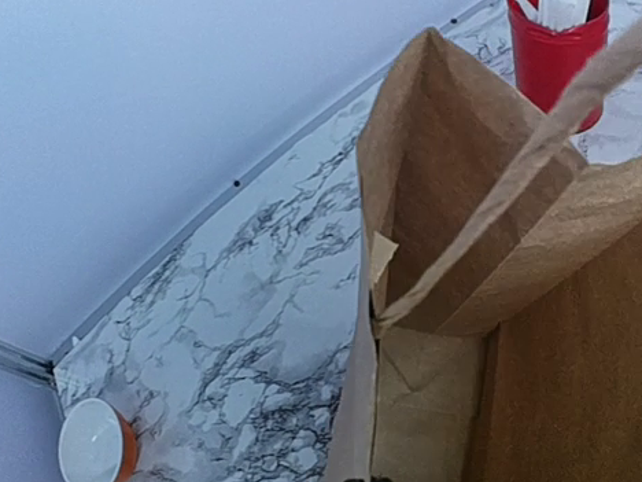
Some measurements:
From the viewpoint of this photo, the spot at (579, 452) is 172 millimeters away.
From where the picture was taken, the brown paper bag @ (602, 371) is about 174 millimeters away.
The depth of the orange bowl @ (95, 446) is 485 millimeters.
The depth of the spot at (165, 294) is 584 millimeters.
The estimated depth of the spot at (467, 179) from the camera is 174 millimeters.
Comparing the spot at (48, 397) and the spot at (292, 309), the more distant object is the spot at (48, 397).
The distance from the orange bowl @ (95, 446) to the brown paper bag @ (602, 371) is 546 millimeters.
